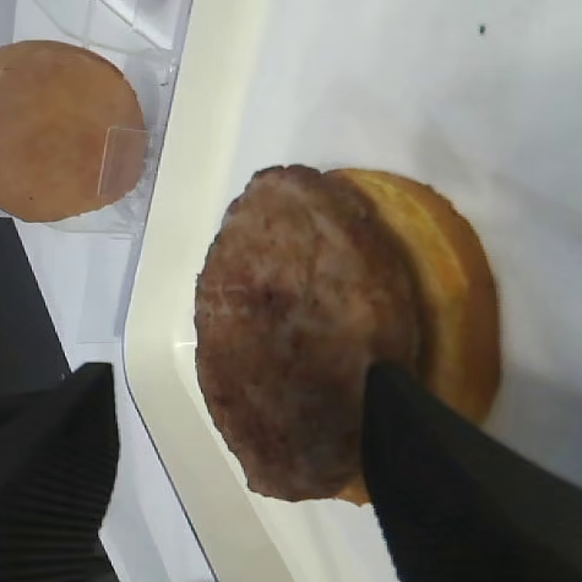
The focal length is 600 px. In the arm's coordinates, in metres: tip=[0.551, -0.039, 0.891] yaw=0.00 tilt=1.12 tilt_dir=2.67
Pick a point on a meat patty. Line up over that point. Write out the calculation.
Meat patty: at (308, 291)
Where the gripper would land: (473, 373)
Error right in the picture ≈ -0.019 m
Error up in the picture ≈ 0.021 m
Picture right, in the arm's axes = (cos(yaw), sin(yaw)) = (cos(0.00), sin(0.00)) = (1.000, 0.000)
Picture up, in the arm's axes = (-sin(yaw), cos(yaw)) = (0.000, 1.000)
Move = error right × picture right + error up × picture up = -0.019 × (1.000, 0.000) + 0.021 × (0.000, 1.000) = (-0.019, 0.021) m
Goal = tip + move = (0.551, -0.039) + (-0.019, 0.021) = (0.532, -0.018) m
Length of the move = √((-0.019)² + 0.021²) = 0.028 m
Lined up before moving (within 0.02 m)? 0.028 ≥ 0.02, so no
